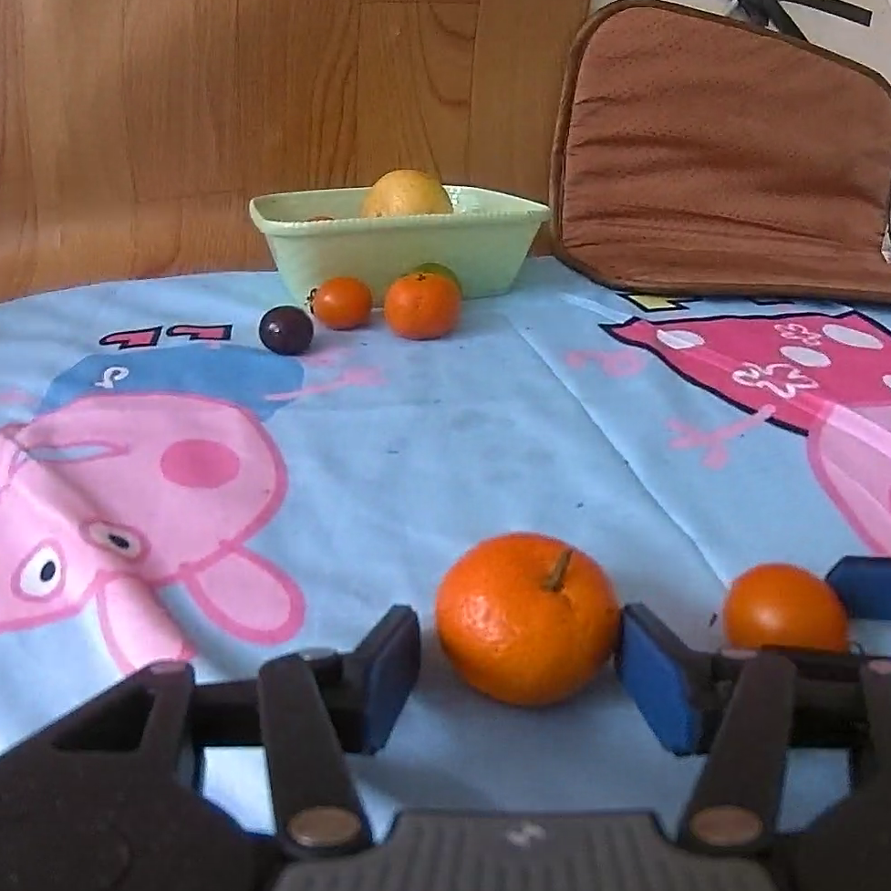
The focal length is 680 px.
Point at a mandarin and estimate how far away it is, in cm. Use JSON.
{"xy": [527, 616], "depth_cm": 13.9}
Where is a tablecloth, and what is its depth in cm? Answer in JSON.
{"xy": [472, 441], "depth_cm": 24.5}
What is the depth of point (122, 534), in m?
0.183
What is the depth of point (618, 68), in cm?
46.7
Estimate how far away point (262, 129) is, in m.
0.432
